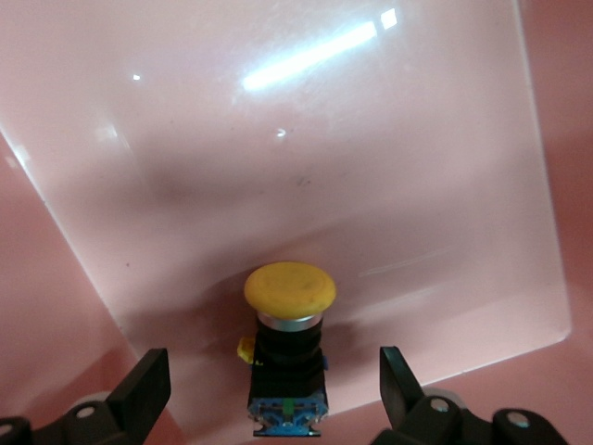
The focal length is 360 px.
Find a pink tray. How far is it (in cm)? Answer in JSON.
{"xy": [325, 139], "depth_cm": 15.9}
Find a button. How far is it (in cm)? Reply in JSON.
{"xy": [288, 346], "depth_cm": 15.6}
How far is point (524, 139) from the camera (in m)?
0.159
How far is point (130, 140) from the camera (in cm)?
15.6
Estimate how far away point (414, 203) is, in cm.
16.8
